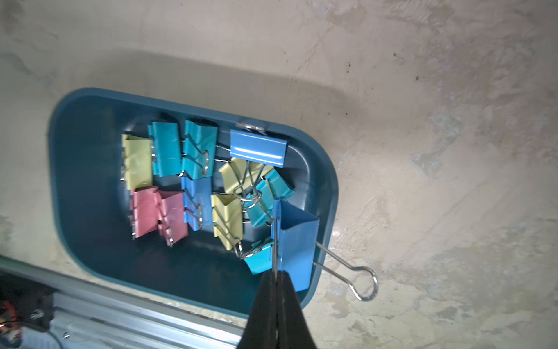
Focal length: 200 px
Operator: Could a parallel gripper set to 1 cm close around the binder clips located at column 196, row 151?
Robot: No.
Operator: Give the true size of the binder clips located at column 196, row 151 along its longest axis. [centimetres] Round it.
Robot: 5
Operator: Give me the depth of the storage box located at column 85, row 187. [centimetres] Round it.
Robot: 20
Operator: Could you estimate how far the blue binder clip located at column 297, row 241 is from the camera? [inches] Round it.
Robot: 5
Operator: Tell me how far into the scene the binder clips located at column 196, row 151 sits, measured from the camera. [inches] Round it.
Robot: 8
